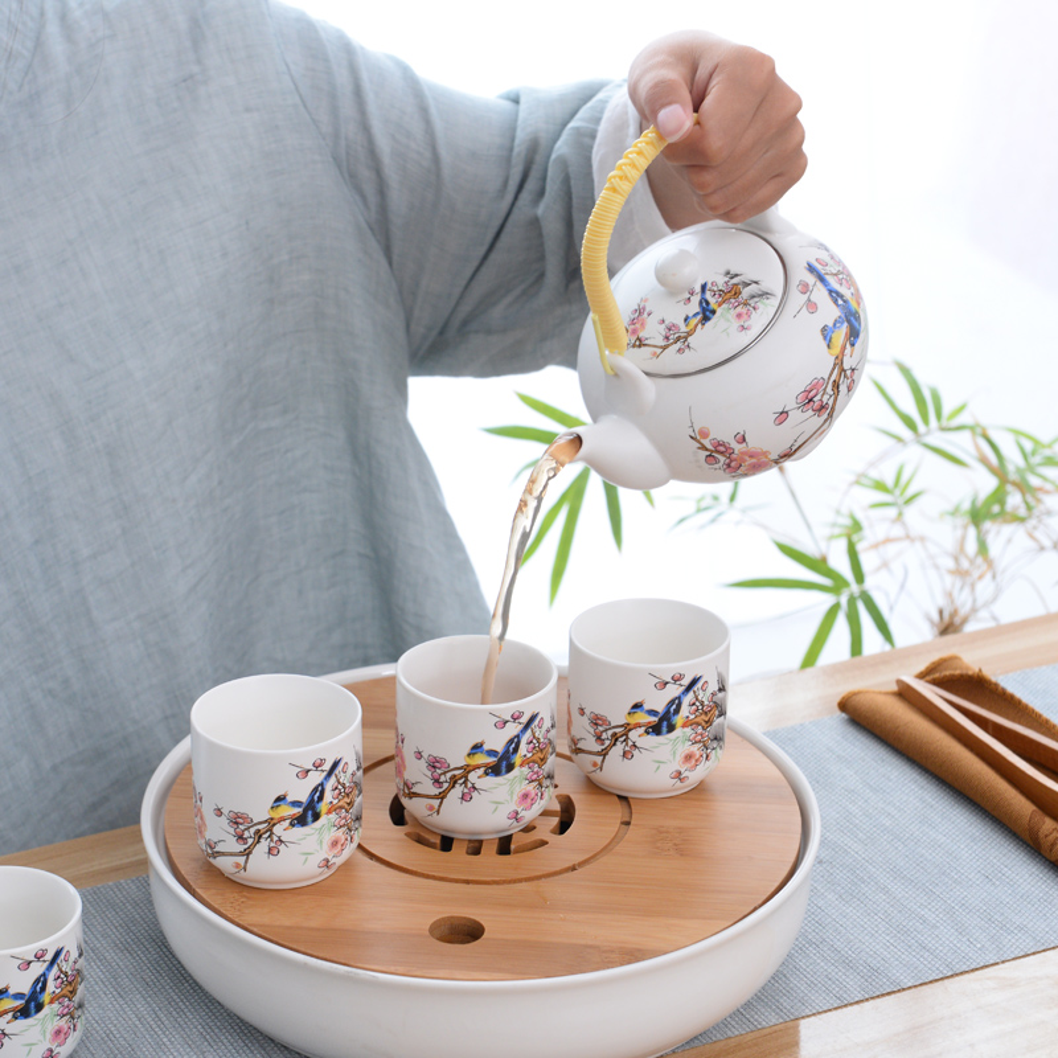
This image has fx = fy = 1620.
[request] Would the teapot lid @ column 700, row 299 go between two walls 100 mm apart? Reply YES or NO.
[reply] YES.
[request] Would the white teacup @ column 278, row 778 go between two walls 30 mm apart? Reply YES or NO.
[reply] NO.
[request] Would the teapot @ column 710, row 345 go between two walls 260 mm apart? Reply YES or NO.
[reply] YES.
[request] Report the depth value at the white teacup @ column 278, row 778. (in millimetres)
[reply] The white teacup @ column 278, row 778 sits about 633 mm away.
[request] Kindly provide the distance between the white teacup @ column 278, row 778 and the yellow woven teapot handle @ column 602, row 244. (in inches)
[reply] Straight line: 9.9 in.
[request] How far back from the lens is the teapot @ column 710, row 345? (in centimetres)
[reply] That's 68.5 cm.
